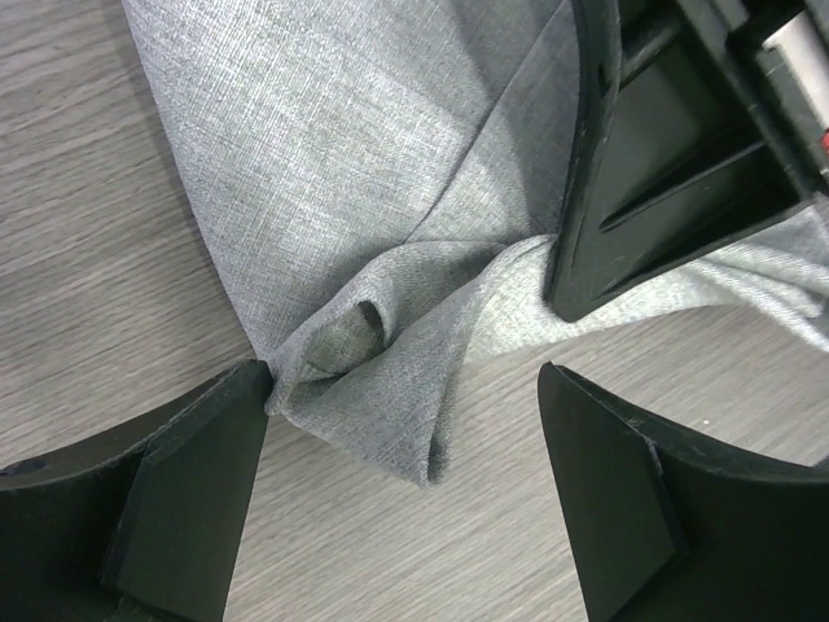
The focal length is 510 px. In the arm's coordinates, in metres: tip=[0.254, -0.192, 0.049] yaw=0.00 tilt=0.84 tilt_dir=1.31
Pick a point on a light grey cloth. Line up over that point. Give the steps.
Light grey cloth: pixel (372, 148)
Spot straight below the gripper: (404, 375)
Offset right in the image ≈ -0.003 m
Offset up in the image ≈ 0.072 m
Image right, in the arm's axes = (cos(yaw), sin(yaw)) = (cos(0.00), sin(0.00)) = (1.000, 0.000)
Image up, in the arm's axes = (-sin(yaw), cos(yaw)) = (0.000, 1.000)
Move = offset right * image right + offset up * image up = -0.003 * (1.000, 0.000) + 0.072 * (0.000, 1.000) = (-0.003, 0.072) m
Target = tip + move = (0.254, -0.192) + (-0.003, 0.072) = (0.251, -0.120) m
Length of the move = sqrt((-0.003)^2 + 0.072^2) = 0.072 m
Lined up already (within 0.02 m)? 0.072 >= 0.02, so no
